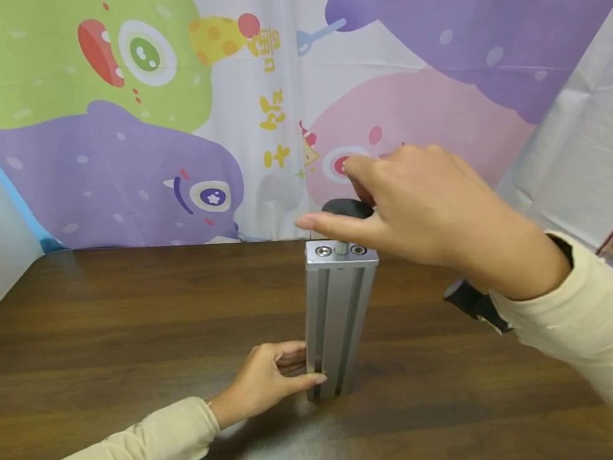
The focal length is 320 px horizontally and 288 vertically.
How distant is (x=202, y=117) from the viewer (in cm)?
49.8

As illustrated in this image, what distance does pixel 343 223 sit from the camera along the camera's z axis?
0.692ft

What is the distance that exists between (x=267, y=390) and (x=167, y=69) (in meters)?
0.47

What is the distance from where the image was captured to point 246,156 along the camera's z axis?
57.0 cm

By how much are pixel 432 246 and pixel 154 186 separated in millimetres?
546

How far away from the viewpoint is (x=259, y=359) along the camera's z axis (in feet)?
1.25

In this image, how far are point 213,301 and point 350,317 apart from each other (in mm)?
350

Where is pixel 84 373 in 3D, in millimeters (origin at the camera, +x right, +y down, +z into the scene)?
(-321, 231, 488)

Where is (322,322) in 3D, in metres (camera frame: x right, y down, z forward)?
(0.016, 0.103, 0.321)

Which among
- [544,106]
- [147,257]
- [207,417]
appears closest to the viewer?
[207,417]

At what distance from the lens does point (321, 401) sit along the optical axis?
45.6 cm

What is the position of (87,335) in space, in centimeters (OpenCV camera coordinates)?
(-34.9, 18.6, 53.7)

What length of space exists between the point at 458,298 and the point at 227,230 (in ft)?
1.77

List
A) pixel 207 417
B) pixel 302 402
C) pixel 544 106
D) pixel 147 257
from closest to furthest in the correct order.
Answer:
pixel 207 417 → pixel 302 402 → pixel 544 106 → pixel 147 257

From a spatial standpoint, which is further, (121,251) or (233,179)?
(121,251)

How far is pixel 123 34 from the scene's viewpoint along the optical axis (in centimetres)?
42.7

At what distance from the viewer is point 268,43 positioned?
0.46 metres

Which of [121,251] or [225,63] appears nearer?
[225,63]

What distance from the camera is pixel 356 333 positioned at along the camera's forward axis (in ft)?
1.11

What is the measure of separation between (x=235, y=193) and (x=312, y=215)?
44.4 cm

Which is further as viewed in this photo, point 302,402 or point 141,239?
point 141,239

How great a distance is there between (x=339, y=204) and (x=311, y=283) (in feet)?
0.27

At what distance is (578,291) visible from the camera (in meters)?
0.17
